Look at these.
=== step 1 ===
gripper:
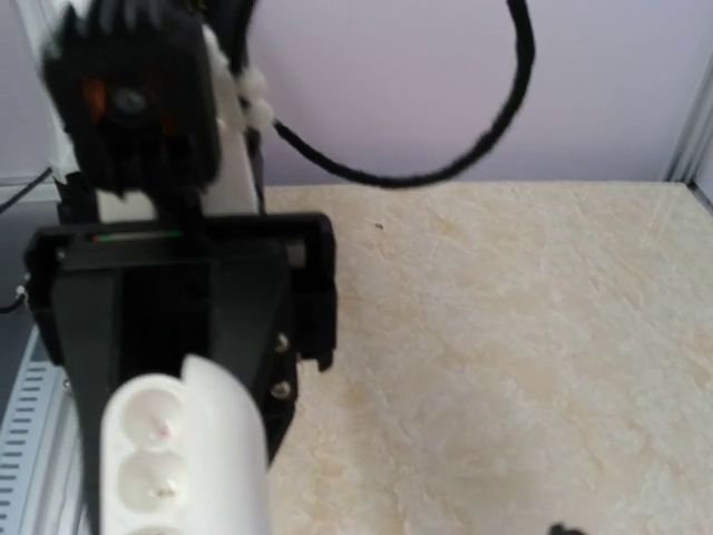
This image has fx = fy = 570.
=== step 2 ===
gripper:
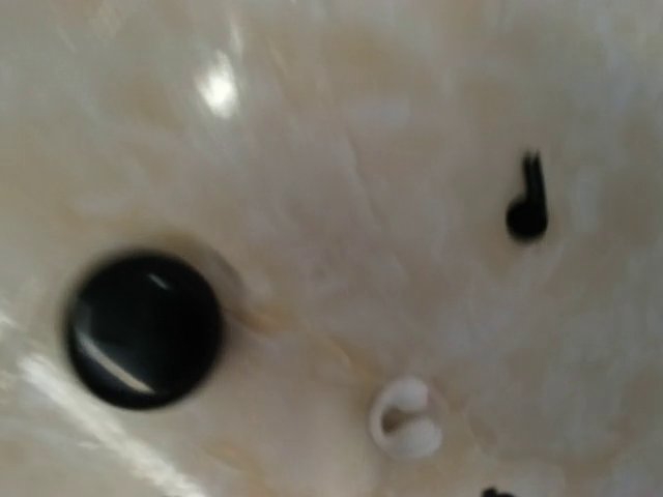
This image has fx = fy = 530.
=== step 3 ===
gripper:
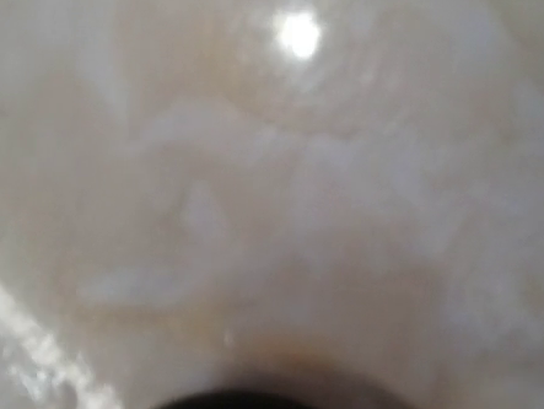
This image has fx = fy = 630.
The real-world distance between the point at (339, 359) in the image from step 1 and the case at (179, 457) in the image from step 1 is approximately 396 mm.
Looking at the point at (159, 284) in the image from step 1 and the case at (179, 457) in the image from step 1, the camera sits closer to the case at (179, 457) in the image from step 1.
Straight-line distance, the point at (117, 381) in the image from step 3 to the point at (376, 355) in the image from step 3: 41 mm.
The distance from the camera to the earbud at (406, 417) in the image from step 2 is 178 mm.
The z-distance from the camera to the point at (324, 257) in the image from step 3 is 94 mm.
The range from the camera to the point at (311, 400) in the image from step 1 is 472 mm.
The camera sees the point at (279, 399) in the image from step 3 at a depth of 92 mm.
